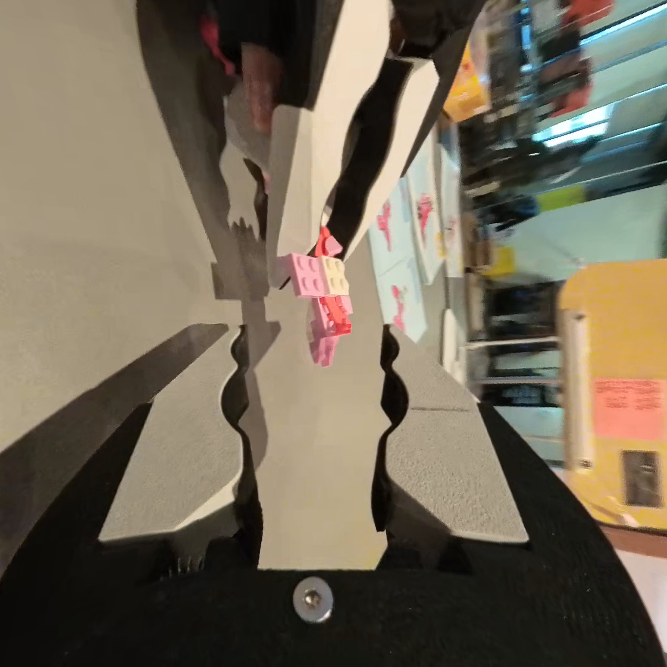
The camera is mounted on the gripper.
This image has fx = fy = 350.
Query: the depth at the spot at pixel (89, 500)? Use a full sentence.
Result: The camera sees the spot at pixel (89, 500) at a depth of 6.4 centimetres.
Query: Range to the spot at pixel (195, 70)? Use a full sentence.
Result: The distance between the camera and the spot at pixel (195, 70) comes out to 15.8 centimetres.
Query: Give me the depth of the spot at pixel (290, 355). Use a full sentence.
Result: The camera sees the spot at pixel (290, 355) at a depth of 20.1 centimetres.
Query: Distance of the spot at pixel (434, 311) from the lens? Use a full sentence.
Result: Measured from the camera, the spot at pixel (434, 311) is 49.3 centimetres away.
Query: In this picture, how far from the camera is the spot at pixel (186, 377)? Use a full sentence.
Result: From the viewpoint of this photo, the spot at pixel (186, 377) is 10.0 centimetres away.
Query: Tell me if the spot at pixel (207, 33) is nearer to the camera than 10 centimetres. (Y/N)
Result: N
